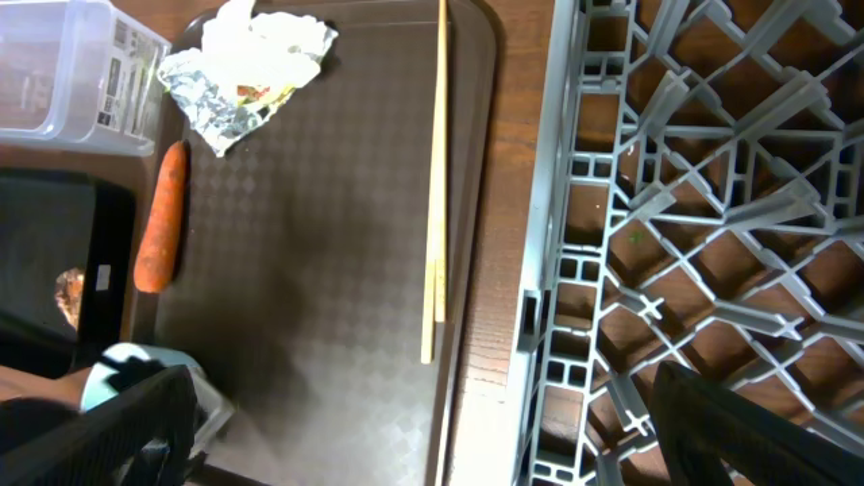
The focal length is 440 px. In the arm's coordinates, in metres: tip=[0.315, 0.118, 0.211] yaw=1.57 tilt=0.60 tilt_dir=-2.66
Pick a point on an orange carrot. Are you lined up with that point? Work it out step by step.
Orange carrot: pixel (157, 254)
Going straight down, the gripper lands at: (523, 320)
Offset right in the picture: about -0.304 m
Offset up in the picture: about 0.046 m
Picture right, in the arm's axes = (cos(yaw), sin(yaw)) = (cos(1.57), sin(1.57)) = (0.001, 1.000)
Picture up, in the arm's axes = (-sin(yaw), cos(yaw)) = (-1.000, 0.001)
Move = offset right * picture right + offset up * picture up = -0.304 * (0.001, 1.000) + 0.046 * (-1.000, 0.001) = (-0.046, -0.304) m
Goal = tip + move = (0.315, 0.118) + (-0.046, -0.304) = (0.269, -0.186) m
Distance to move = sqrt((-0.046)^2 + (-0.304)^2) = 0.307 m
Lined up (within 0.02 m)? 0.307 >= 0.02, so no
